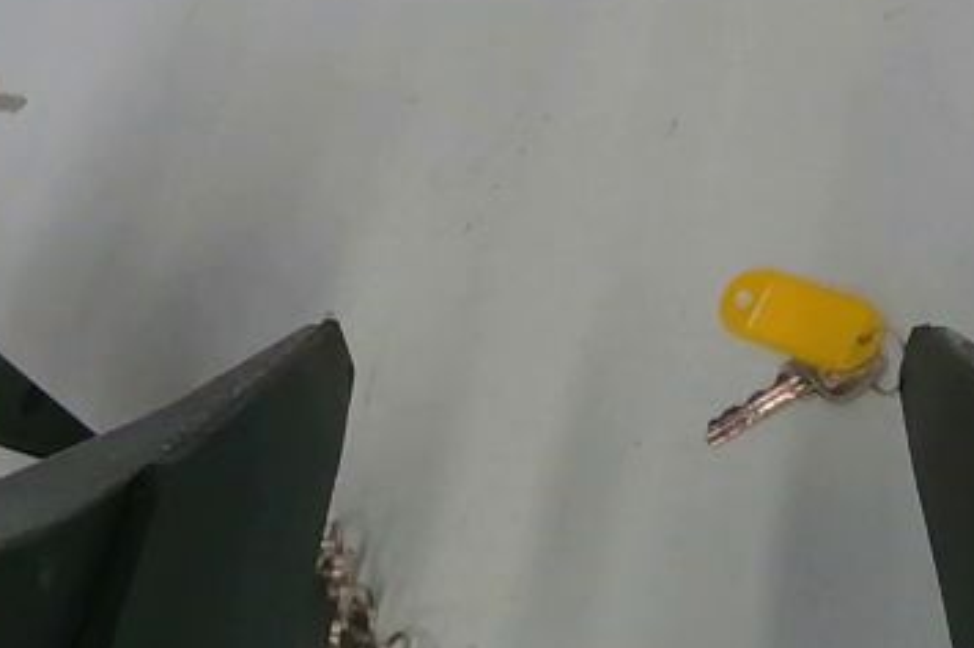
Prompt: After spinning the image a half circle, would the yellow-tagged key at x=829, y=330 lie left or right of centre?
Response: left

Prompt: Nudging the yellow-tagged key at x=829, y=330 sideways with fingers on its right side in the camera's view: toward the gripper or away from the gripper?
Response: toward the gripper

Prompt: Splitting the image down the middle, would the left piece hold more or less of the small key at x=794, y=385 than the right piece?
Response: less

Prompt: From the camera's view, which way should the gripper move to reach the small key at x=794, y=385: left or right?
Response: right

